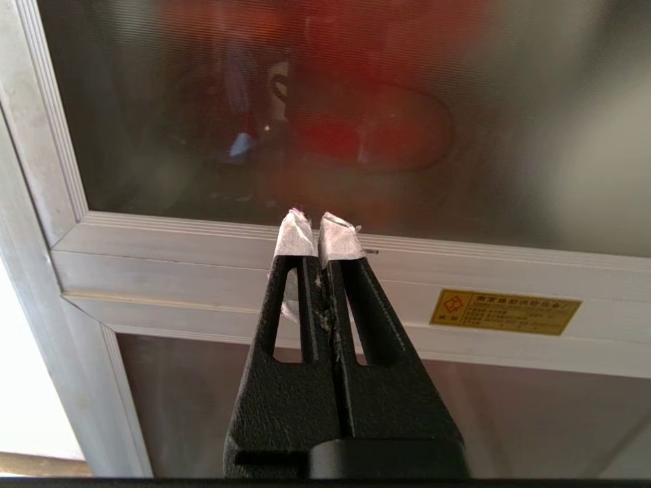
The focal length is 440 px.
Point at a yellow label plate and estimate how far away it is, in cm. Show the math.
Pixel: (504, 312)
Edges: (435, 306), (571, 318)
Apparent span = sqrt((571 - 435)^2 + (318 - 306)^2) = 137 px
Actual span ≈ 9.1 cm
Distance from the camera = focal length * actual span / apparent span = 440 * 9.1 / 137 = 29.2 cm
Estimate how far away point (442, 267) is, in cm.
28.5
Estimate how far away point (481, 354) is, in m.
0.32
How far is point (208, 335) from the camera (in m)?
0.33
